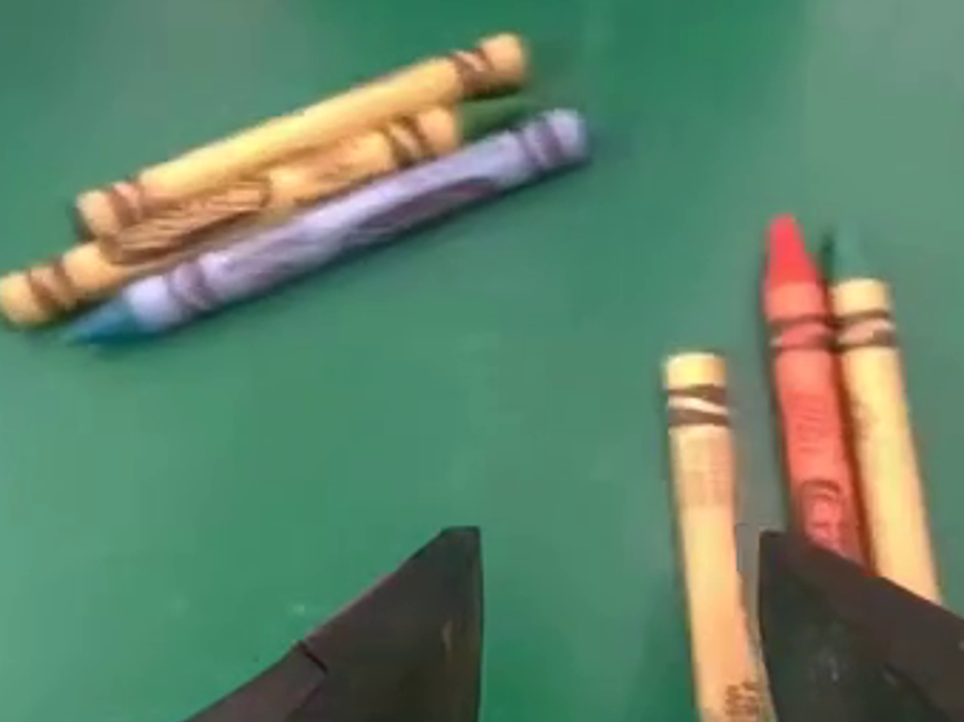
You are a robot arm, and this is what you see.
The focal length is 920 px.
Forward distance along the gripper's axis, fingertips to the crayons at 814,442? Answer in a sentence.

Depth-wise, along the approach, the crayons at 814,442 lie in front of the fingers by 0.031 metres.

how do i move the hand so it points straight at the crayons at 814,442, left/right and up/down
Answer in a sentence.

You point straight at the crayons at 814,442 after moving 0.031 metres to the right and 0.004 metres up.

